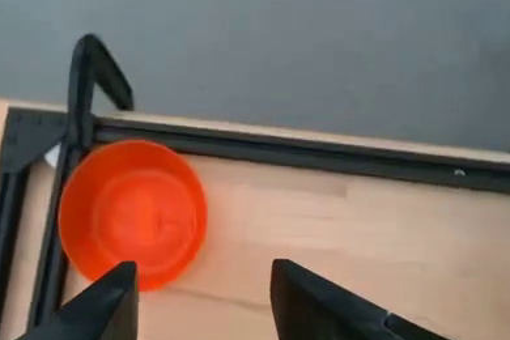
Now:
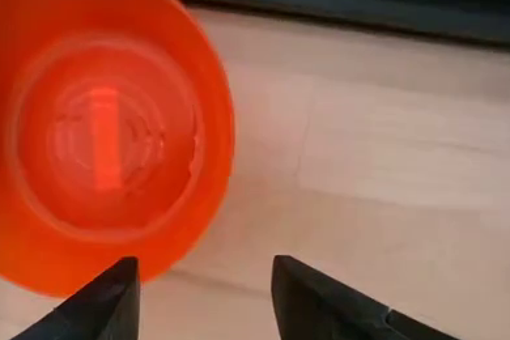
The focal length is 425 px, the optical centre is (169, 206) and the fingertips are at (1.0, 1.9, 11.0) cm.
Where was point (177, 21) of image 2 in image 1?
[182, 166]
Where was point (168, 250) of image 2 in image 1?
[175, 274]
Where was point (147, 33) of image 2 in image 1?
[166, 169]
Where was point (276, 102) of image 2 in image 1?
[230, 199]
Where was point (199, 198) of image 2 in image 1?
[192, 248]
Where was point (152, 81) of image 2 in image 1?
[168, 190]
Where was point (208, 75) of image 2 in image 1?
[195, 187]
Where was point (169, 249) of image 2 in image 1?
[173, 275]
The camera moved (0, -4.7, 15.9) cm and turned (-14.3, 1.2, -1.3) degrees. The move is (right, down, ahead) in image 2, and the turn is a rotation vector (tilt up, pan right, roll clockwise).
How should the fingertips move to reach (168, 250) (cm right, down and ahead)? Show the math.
Match in image 1: (175, 274)
Lens distortion: small
Without the rotation = (175, 274) rotated by (14.3, -1.2, 1.3) degrees = (166, 167)
Shift in y = 167 − 250 = -83 px
Pixels from centre = 167 − 206 = -39 px
Depth = (focal length × move down − pixels from centre × move ahead) ÷ shift = (425 × (-4.7) − (-39) × 15.9) ÷ (-83) = (-1997.5 − (-620.1)) ÷ (-83) = -1377.4 ÷ (-83) = 16.6 cm
Right of the camera = (x − centre x) × depth ÷ focal length = (168 − 169) × 16.6 ÷ 425 = 0.0 cm
Down from the camera = (y − centre y) × depth ÷ focal length = (250 − 206) × 16.6 ÷ 425 = 1.7 cm
Offset = (right, down, depth) − fingertips = (0.0, 1.7, 16.6) − (1.0, 1.9, 11.0) = (-1.0, -0.2, 5.6) cm
Between the fingers? no
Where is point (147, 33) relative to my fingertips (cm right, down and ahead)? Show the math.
Match in image 1: (166, 169)
Lens distortion: small
Without the rotation = (166, 169) rotated by (14.3, -1.2, 1.3) degrees = (159, 57)
Shift in y = 57 − 33 = 24 px
Pixels from centre = 57 − 206 = -149 px
Depth = (focal length × move down − pixels from centre × move ahead) ÷ shift = (425 × (-4.7) − (-149) × 15.9) ÷ 24 = (-1997.5 − (-2369.1)) ÷ 24 = 371.6 ÷ 24 = 15.5 cm
Right of the camera = (x − centre x) × depth ÷ focal length = (147 − 169) × 15.5 ÷ 425 = -0.8 cm
Down from the camera = (y − centre y) × depth ÷ focal length = (33 − 206) × 15.5 ÷ 425 = -6.3 cm
Offset = (right, down, depth) − fingertips = (-0.8, -6.3, 15.5) − (1.0, 1.9, 11.0) = (-1.8, -8.2, 4.5) cm
Between the fingers? no
